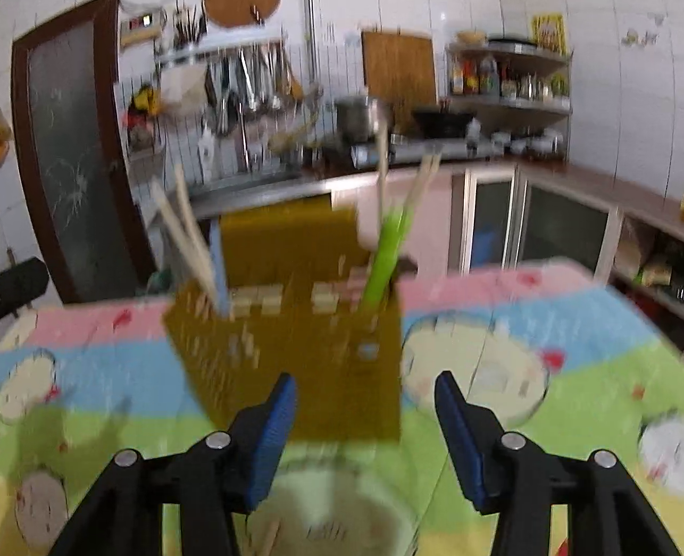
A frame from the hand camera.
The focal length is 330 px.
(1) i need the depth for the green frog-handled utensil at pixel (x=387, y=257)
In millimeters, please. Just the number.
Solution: 210
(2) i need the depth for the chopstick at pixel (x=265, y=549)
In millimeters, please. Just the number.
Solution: 156
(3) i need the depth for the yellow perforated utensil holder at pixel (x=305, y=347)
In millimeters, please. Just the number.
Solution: 188
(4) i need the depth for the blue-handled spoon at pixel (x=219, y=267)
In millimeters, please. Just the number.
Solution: 238
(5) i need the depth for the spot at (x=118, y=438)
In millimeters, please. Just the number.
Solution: 234
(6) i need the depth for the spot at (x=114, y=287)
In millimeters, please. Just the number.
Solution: 1438
